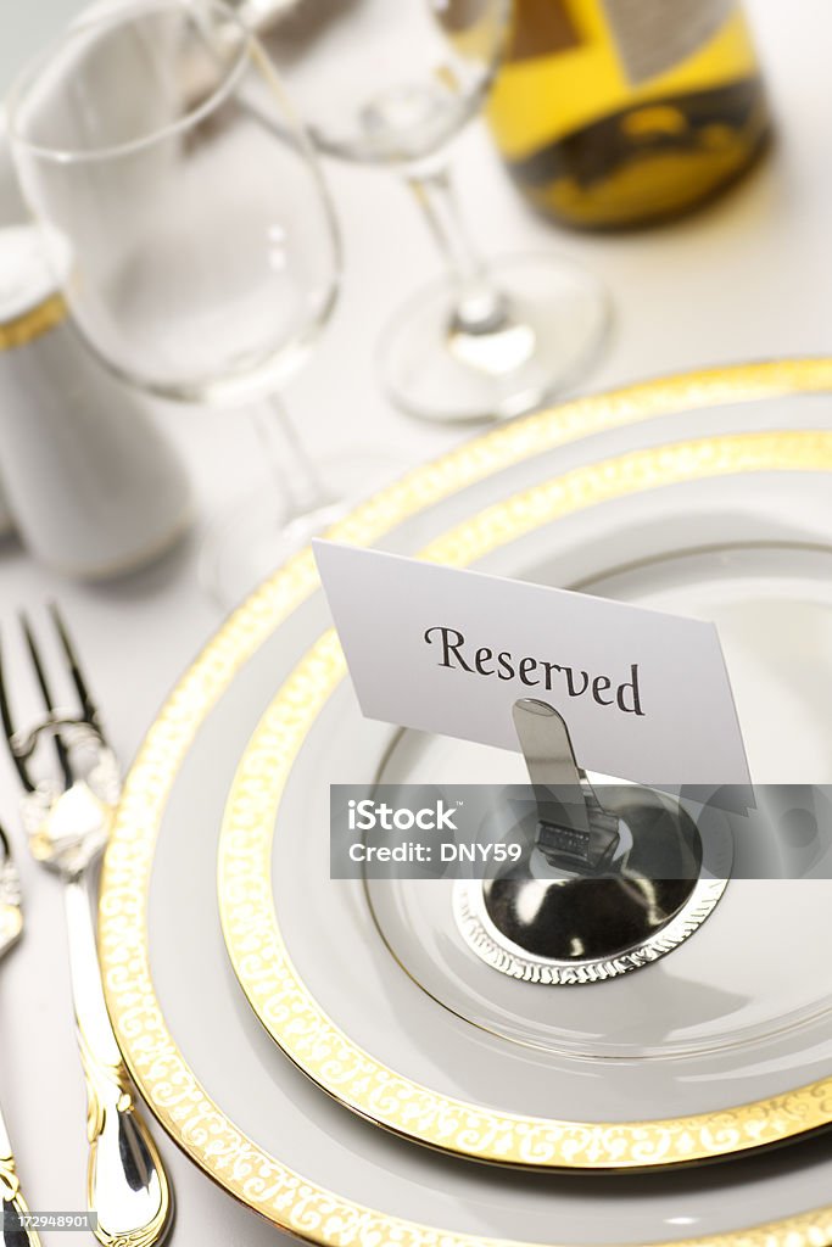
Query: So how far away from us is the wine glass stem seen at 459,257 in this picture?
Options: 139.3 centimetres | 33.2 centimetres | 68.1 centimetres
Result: 68.1 centimetres
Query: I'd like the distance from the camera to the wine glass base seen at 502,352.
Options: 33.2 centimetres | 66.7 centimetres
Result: 66.7 centimetres
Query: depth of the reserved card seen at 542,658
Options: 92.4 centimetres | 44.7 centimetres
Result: 44.7 centimetres
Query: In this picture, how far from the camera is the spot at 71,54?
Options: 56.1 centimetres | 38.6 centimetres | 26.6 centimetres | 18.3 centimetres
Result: 56.1 centimetres
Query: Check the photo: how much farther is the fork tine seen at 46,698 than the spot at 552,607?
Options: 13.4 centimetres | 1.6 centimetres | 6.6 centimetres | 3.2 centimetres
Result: 13.4 centimetres
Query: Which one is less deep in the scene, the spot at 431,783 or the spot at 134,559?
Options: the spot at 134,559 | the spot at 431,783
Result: the spot at 431,783
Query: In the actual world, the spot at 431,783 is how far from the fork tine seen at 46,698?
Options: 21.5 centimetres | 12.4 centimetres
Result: 12.4 centimetres
